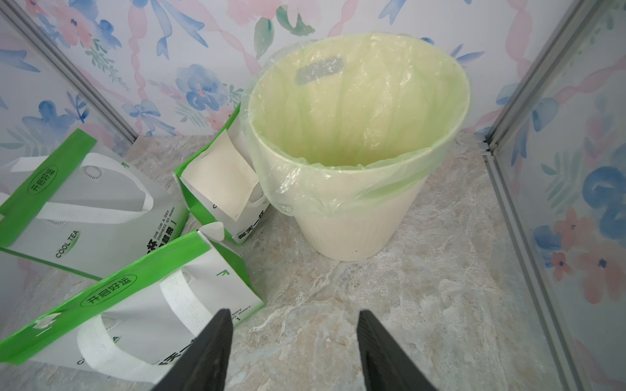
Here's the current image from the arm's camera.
Q: I need to center on the pale green liner at x=338, y=182. Shift left or right? Format: JSON
A: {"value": "right"}
Q: fingertips to the green-and-white paper bag at x=245, y=228 under 20in? Format: JSON
A: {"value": true}
Q: What side-to-side motion aligns the claw with the cream plastic bin at x=355, y=230 (inches)? A rough figure will do. Format: JSON Positive means right.
A: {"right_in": 3}
Q: Tell me whether the hand should shift up or down, as the wrist camera sees it, to point at the pale green liner at x=338, y=182. Format: JSON
A: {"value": "up"}
